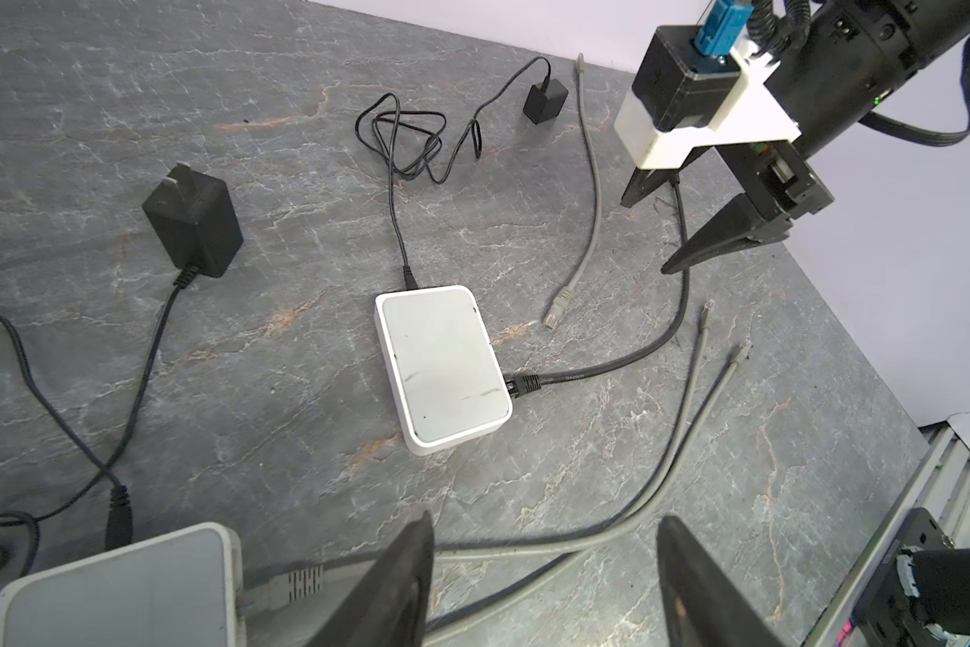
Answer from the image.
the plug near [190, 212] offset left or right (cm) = left: 18.7
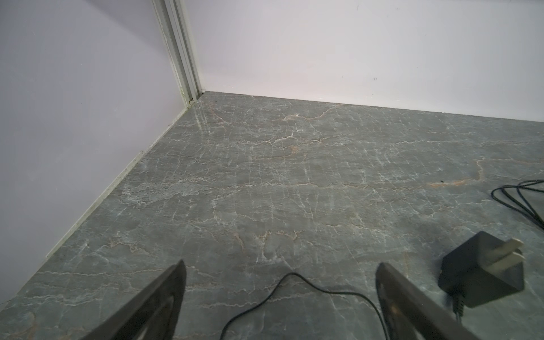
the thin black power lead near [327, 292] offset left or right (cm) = right: 4.7
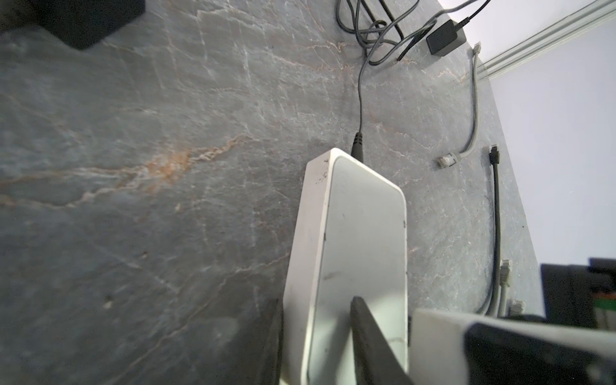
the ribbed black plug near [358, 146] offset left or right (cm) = right: 3.4
